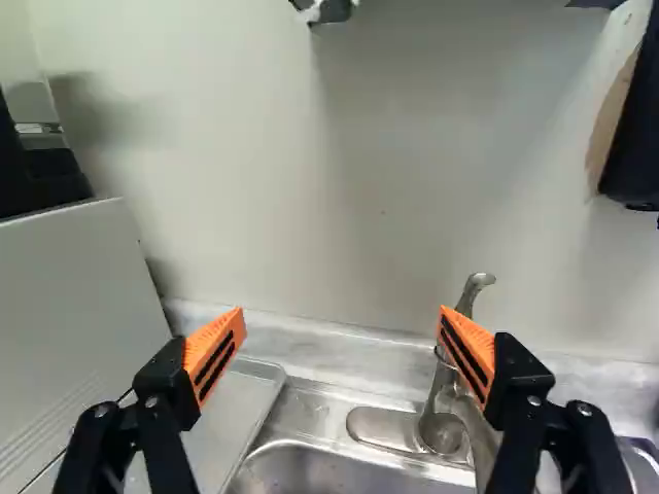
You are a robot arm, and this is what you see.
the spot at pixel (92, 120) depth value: 0.396 metres.
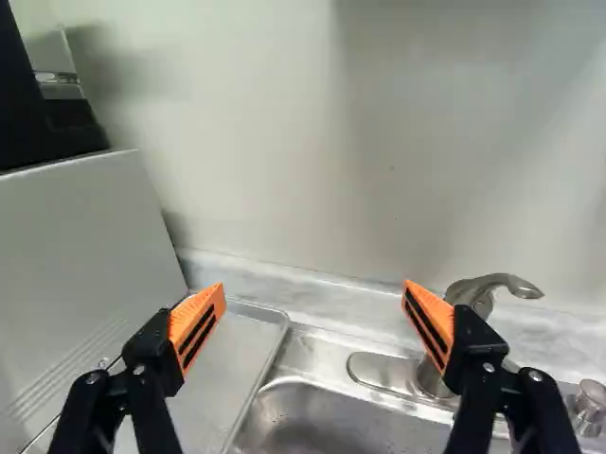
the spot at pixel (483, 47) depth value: 0.239 metres.
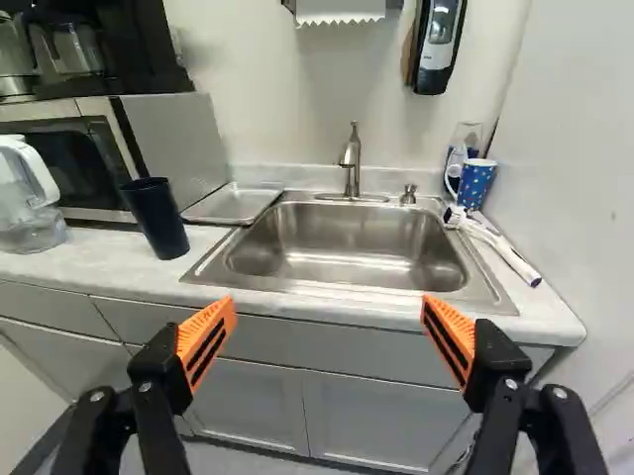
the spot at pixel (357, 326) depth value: 0.430 metres.
